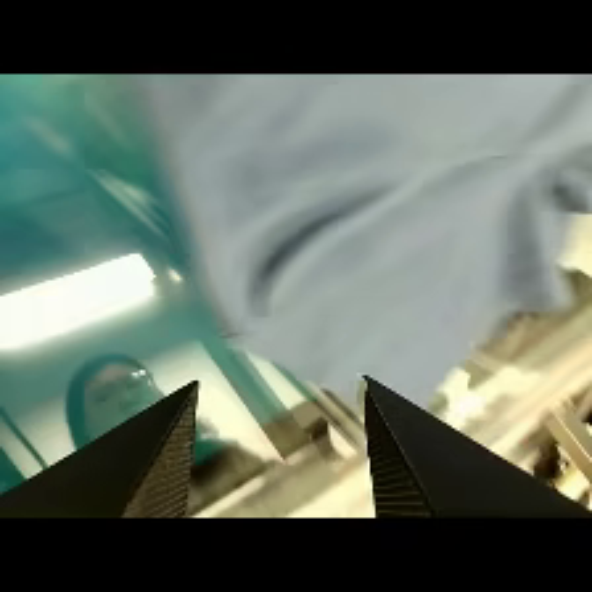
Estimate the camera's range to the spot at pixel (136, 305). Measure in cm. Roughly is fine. ~24 centimetres
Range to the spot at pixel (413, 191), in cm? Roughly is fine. ~31 centimetres
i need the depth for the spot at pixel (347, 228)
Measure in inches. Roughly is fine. ~11 inches
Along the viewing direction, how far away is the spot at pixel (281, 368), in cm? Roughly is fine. ~33 centimetres
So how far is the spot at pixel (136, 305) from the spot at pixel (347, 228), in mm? ~107 millimetres
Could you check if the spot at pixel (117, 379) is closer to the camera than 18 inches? Yes
